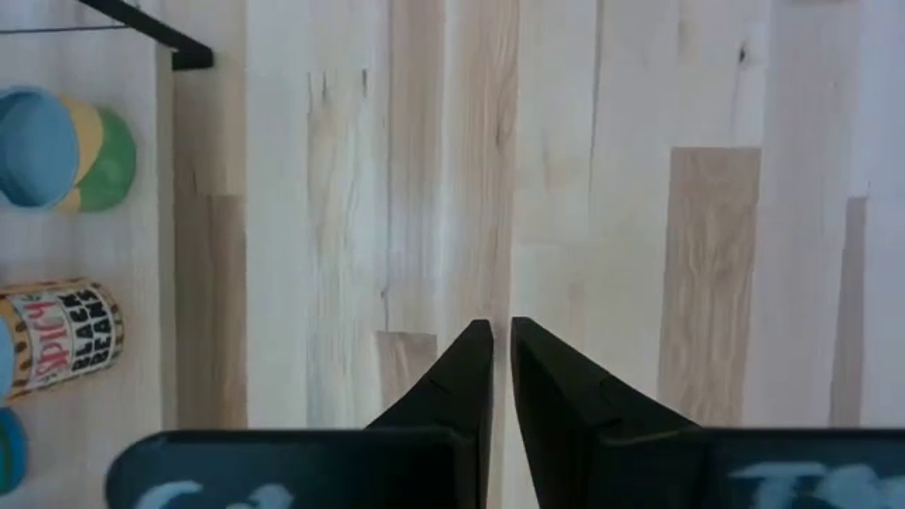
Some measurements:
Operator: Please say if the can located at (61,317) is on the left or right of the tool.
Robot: left
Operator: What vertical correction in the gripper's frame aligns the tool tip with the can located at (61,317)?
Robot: down 5.6 cm
